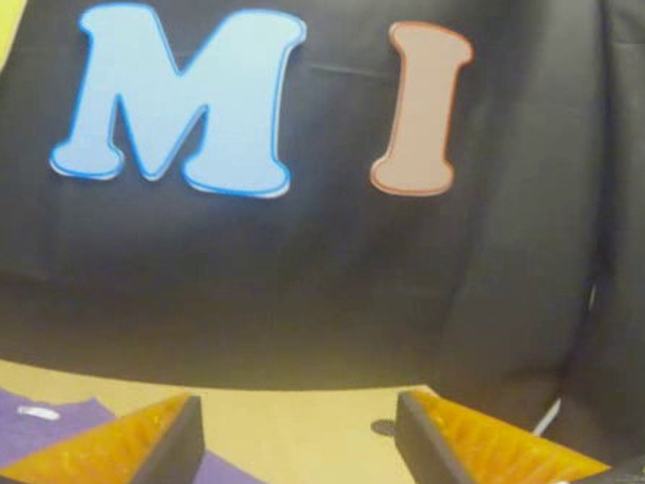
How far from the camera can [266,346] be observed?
0.707m

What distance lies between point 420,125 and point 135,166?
43.0 centimetres

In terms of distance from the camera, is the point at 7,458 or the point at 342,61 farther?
the point at 342,61

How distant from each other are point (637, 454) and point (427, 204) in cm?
62.6

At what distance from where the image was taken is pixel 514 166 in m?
0.737

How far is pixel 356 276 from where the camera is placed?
2.364 ft

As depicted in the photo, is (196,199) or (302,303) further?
(302,303)

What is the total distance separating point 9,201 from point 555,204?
876 mm

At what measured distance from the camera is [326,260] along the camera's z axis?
69.7 centimetres

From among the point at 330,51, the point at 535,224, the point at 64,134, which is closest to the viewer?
the point at 64,134

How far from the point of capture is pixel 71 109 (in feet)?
1.882

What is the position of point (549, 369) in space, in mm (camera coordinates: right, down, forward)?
(414, 277, 758)

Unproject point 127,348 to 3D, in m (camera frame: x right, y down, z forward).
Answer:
(-0.292, 0.190, 0.651)

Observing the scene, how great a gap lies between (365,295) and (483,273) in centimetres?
20.9

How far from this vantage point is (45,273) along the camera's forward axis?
0.597m

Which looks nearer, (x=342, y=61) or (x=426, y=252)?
(x=342, y=61)

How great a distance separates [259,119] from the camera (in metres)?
0.614

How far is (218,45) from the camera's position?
1.946 feet

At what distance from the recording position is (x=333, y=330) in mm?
732

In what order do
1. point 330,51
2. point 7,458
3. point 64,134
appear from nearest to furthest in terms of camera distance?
point 7,458 → point 64,134 → point 330,51

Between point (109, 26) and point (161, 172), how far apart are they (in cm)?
26.4

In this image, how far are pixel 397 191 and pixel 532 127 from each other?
0.286m

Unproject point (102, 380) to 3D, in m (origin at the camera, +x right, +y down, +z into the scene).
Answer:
(-0.334, 0.253, 0.641)
